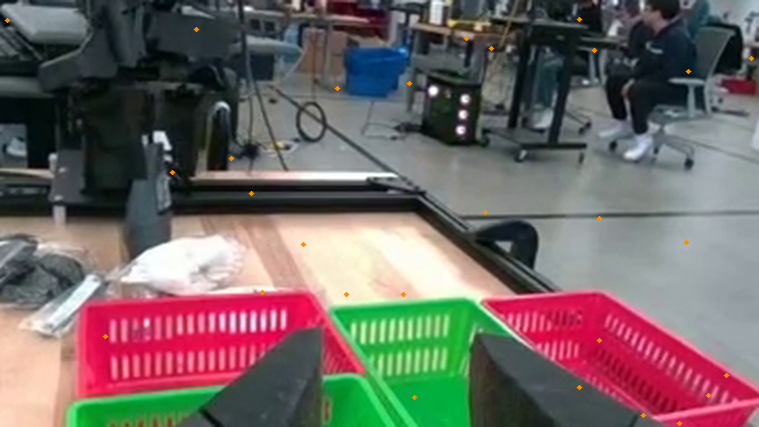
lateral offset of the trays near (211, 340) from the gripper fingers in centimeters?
9.3 centimetres left
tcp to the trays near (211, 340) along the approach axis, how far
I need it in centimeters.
about 30.7 centimetres
